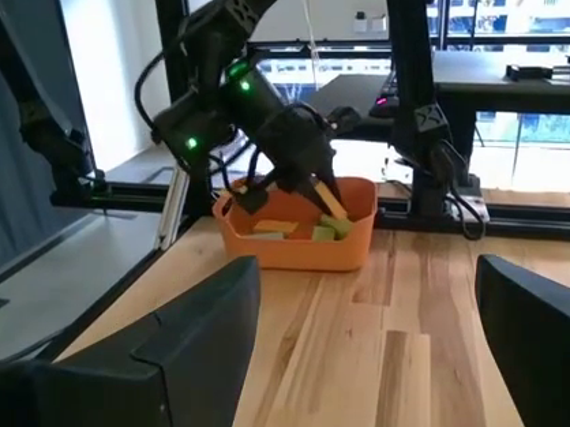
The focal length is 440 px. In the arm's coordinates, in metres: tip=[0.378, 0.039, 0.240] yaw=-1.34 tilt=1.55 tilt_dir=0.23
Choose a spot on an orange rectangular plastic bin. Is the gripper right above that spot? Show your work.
Orange rectangular plastic bin: pixel (299, 253)
Spot straight below the gripper: below the image
Gap right in the image: about -0.049 m
Gap up in the image: about 0.384 m
Image right, in the arm's axes = (cos(yaw), sin(yaw)) = (cos(-1.34), sin(-1.34)) = (0.229, -0.973)
Image up, in the arm's axes = (-sin(yaw), cos(yaw)) = (0.973, 0.229)
Move = gap right * image right + gap up * image up = -0.049 * (0.229, -0.973) + 0.384 * (0.973, 0.229) = (0.362, 0.136) m
Target = tip + move = (0.378, 0.039) + (0.362, 0.136) = (0.740, 0.175) m
Length of the move = sqrt(0.362^2 + 0.136^2) = 0.387 m
Lined up (within 0.02 m)? 0.387 >= 0.02, so no
